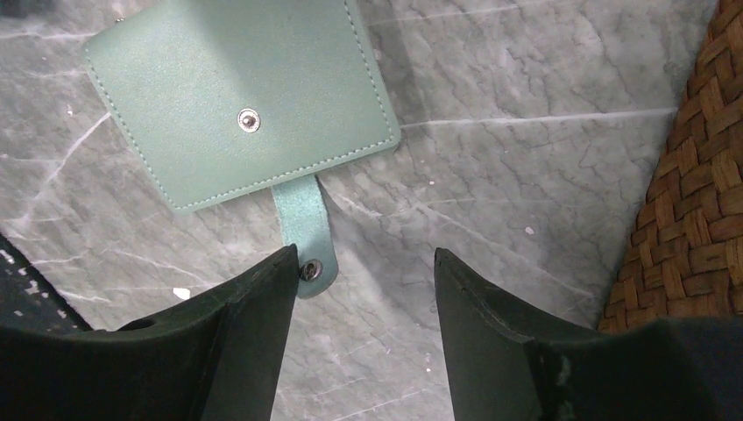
To get the sage-green card holder @ (238,82) onto the woven basket @ (679,280), is the required image direction down or up?
A) up
B) down
Answer: B
Moving left or right — which one takes the gripper toward the woven basket @ (679,280)?
A) right
B) left
Answer: A
Please indicate whether the sage-green card holder @ (238,82) is to the right or left of the gripper jaws in the image.
A) right
B) left
Answer: B
